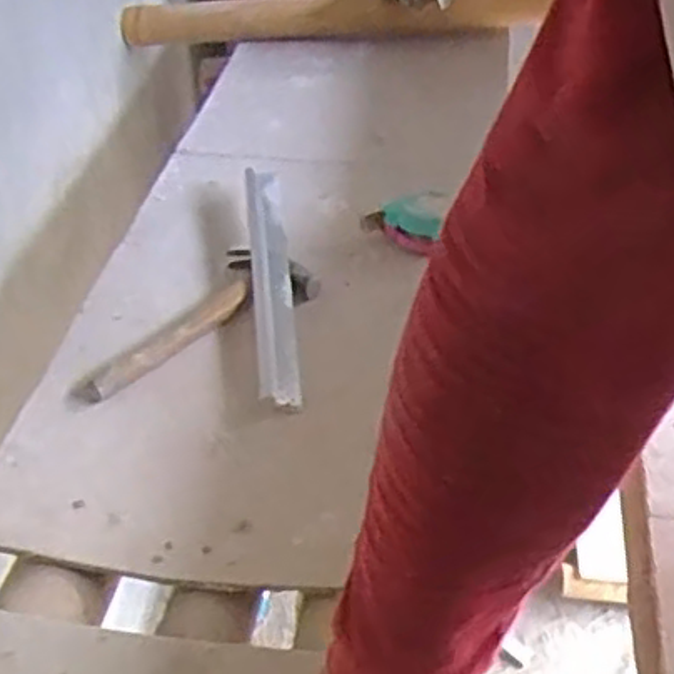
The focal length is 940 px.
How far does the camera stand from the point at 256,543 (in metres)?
0.745

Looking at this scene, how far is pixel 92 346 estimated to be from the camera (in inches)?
37.32

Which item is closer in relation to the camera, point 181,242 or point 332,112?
point 181,242

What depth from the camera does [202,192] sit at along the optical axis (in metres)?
1.194

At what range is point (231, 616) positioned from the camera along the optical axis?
0.714 meters

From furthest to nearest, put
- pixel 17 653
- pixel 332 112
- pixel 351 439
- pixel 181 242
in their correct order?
pixel 332 112 → pixel 181 242 → pixel 351 439 → pixel 17 653

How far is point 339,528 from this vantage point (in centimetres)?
74.9

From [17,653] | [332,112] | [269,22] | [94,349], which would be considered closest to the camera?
[17,653]

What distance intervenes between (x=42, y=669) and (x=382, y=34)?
1173 mm

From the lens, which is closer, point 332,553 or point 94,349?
point 332,553

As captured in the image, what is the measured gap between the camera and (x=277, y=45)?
1.580 meters

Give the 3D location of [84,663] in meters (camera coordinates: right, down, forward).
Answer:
(-0.177, 0.229, 0.656)

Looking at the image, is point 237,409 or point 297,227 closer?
point 237,409

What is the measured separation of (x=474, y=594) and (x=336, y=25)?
1.338m

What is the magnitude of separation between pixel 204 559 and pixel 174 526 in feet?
0.141

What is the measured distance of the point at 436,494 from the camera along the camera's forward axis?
38.8 cm

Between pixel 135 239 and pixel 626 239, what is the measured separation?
0.876 m

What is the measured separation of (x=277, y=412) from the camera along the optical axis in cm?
86.4

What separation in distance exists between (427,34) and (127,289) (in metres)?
0.721

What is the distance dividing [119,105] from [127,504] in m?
1.177

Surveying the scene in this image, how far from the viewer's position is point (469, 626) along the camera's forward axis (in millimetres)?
436

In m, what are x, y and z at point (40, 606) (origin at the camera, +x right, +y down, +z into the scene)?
(-0.227, 0.207, 0.721)

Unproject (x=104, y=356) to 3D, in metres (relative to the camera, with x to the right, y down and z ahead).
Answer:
(-0.230, 0.019, 0.938)
